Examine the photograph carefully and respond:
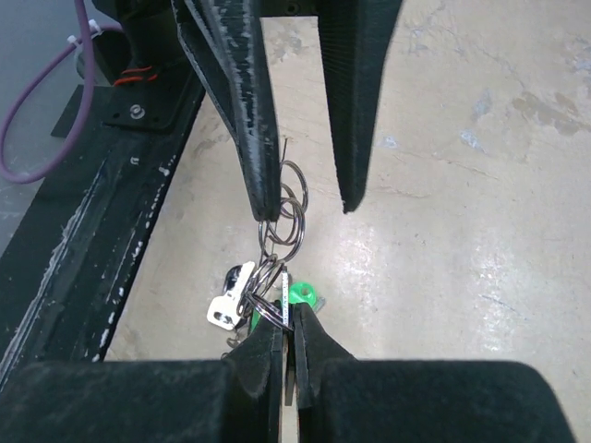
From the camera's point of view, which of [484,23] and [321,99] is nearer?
[321,99]

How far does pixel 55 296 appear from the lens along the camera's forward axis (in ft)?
0.995

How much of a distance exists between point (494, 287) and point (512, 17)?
29.5 centimetres

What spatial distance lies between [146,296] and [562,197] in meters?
0.332

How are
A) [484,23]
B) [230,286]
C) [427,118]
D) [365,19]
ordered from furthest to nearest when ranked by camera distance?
[484,23], [427,118], [230,286], [365,19]

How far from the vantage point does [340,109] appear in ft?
0.370

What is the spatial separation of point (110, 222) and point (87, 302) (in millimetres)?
67

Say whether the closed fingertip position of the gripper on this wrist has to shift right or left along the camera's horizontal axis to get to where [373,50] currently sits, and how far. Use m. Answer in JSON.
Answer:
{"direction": "right", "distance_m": 0.022}

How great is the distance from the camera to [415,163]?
1.110 feet

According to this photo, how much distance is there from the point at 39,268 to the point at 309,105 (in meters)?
0.268

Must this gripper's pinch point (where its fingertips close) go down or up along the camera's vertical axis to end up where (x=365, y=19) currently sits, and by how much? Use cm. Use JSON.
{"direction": "up", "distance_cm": 7.7}

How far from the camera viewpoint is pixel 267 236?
0.310 m

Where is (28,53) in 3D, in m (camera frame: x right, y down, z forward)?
(-0.291, -0.183, 0.433)

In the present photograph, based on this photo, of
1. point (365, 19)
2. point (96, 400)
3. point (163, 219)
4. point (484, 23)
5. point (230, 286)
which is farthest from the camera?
point (484, 23)

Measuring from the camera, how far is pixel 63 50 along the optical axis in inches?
16.99

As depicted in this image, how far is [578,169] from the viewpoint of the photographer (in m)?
0.323

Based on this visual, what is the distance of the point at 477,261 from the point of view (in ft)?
0.965

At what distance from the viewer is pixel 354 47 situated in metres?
0.100

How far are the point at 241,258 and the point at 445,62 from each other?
273 mm

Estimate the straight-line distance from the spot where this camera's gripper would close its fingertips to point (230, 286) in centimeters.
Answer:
16.1

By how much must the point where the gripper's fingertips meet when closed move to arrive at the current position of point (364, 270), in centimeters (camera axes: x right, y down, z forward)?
(5.3, 0.9, 15.0)

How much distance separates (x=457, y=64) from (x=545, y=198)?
157mm

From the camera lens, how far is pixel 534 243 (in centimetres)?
29.7

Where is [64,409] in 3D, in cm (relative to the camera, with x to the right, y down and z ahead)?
(-1.8, 1.5, 3.1)

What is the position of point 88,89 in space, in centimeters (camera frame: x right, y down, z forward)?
(-17.4, -11.0, 33.4)

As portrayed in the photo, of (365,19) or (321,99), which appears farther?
(321,99)

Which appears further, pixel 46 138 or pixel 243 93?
pixel 46 138
